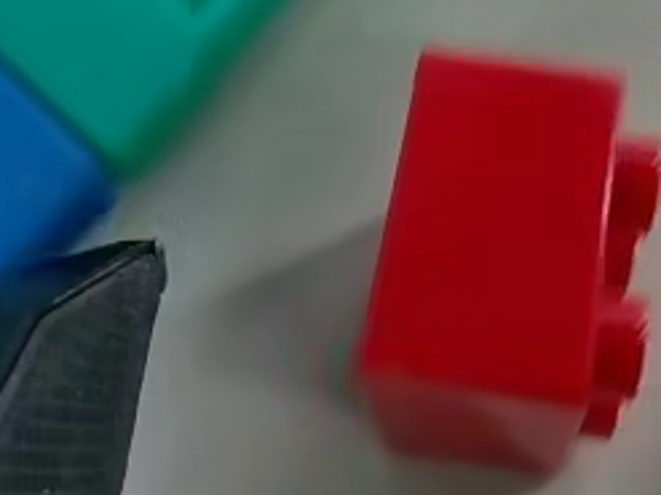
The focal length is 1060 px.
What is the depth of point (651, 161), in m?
0.104
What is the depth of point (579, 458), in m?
0.111
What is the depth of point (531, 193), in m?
0.095
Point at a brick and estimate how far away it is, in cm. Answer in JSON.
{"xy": [499, 258], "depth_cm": 9.3}
